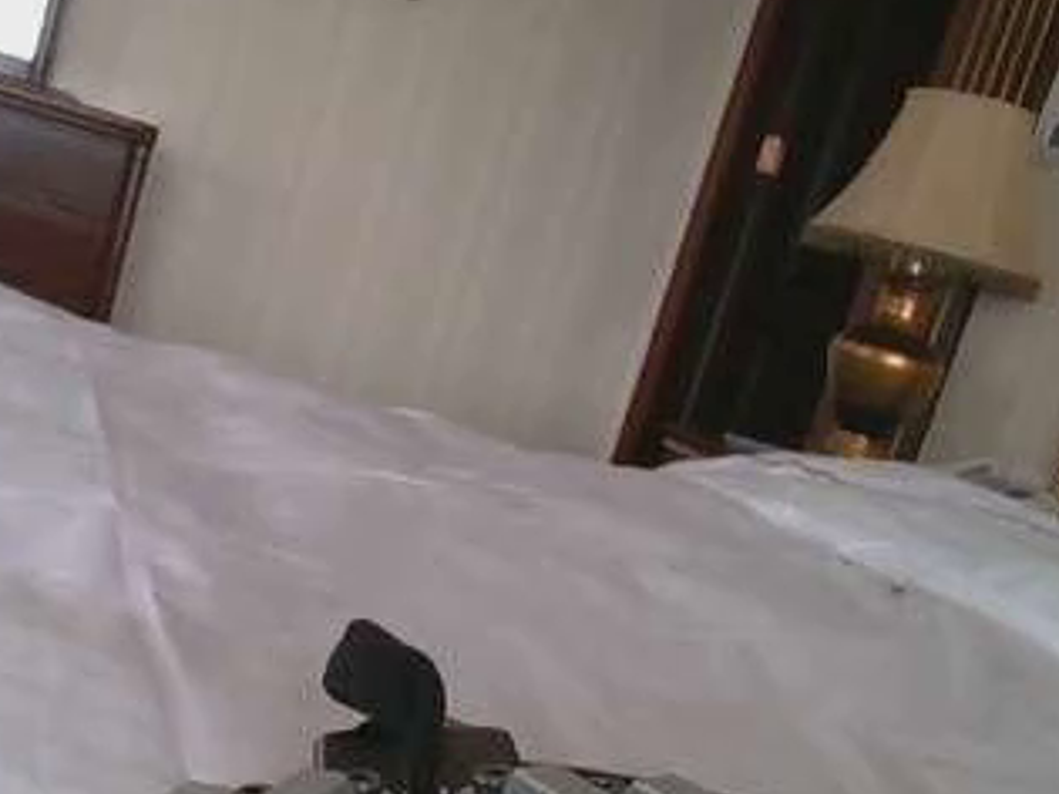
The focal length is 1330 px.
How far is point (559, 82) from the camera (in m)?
3.584
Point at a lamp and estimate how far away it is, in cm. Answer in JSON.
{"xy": [943, 203], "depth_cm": 234.8}
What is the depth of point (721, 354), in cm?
371.0
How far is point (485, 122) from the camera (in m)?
3.557
